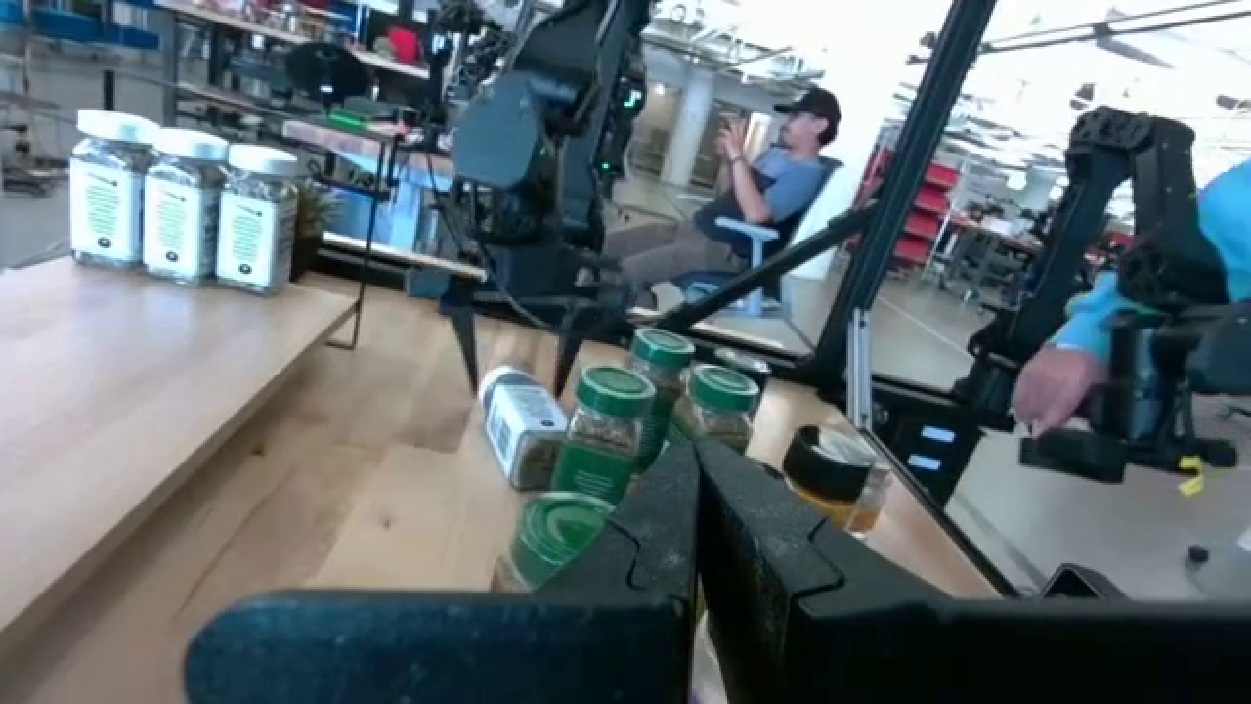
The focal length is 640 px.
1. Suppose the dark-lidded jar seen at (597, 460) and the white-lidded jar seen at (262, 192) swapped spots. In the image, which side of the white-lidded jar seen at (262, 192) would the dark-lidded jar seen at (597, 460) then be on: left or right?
left
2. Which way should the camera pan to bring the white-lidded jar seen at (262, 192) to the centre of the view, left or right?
left
